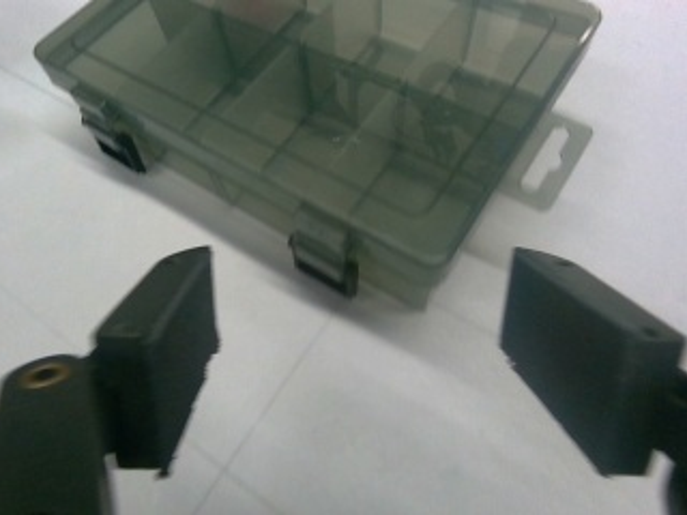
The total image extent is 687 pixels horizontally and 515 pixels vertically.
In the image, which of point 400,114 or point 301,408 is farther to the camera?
point 400,114

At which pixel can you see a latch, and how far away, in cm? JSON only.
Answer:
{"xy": [325, 258], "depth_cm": 16.3}

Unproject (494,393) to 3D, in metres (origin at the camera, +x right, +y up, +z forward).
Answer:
(0.053, -0.048, 0.167)

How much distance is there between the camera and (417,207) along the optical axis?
7.86 inches

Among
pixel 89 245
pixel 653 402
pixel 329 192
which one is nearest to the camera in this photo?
pixel 653 402

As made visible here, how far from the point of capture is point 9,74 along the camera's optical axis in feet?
0.849

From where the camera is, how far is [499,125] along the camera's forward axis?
0.558 feet

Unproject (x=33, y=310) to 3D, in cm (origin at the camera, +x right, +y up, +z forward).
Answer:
(-13.3, -2.3, 19.1)

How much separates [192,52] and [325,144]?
7.3 centimetres

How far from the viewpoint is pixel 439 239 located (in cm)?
14.3

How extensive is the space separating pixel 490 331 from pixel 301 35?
14.1 cm

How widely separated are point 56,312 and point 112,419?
15.1 centimetres

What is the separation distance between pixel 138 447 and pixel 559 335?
0.071m

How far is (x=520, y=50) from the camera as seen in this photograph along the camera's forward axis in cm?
21.6

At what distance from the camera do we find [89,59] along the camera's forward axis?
0.636 ft

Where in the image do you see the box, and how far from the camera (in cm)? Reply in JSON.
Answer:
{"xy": [325, 119], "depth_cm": 22.3}

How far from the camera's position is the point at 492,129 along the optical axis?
0.567 ft

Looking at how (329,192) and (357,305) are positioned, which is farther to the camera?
(357,305)

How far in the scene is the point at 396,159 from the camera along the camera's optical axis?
0.210m
